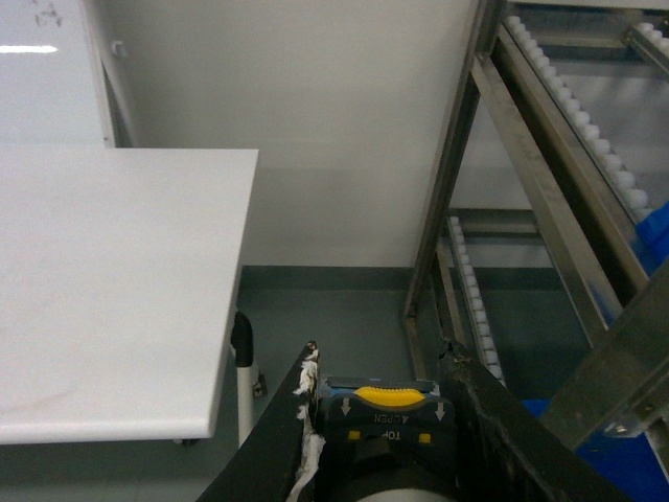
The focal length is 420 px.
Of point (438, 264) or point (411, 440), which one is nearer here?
point (411, 440)

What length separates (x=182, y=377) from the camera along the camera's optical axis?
0.41 meters

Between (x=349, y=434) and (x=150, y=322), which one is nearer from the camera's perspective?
(x=349, y=434)

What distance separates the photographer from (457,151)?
91.7 centimetres

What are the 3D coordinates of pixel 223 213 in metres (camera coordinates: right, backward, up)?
(-0.172, -0.599, 0.070)

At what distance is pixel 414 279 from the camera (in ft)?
3.93

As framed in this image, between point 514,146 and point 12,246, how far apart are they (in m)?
0.71

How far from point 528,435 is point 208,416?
1.210 ft

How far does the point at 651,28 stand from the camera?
2.968 feet

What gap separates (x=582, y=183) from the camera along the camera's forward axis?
1.793ft

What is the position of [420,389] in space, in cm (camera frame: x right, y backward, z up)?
(1.5, -8.6, -2.6)

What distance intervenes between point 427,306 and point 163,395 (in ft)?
3.34

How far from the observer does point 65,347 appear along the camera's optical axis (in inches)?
16.90

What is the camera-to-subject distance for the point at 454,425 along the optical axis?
83 mm

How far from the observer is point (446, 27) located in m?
0.92

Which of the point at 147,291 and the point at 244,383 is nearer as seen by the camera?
the point at 147,291

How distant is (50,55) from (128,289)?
450 millimetres
